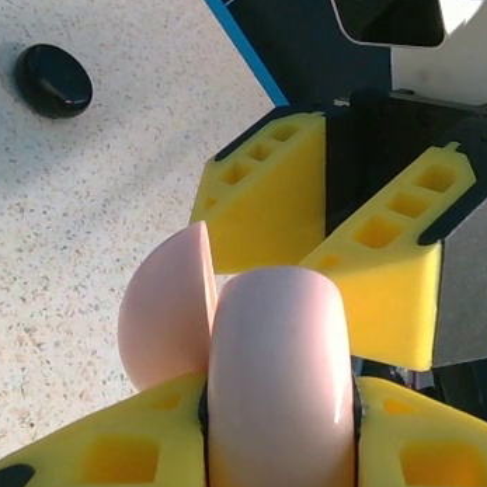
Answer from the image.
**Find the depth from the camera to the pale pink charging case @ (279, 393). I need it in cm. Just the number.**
6.7

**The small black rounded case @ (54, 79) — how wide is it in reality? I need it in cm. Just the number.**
4.9

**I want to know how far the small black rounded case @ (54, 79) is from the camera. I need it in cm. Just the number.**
33.1

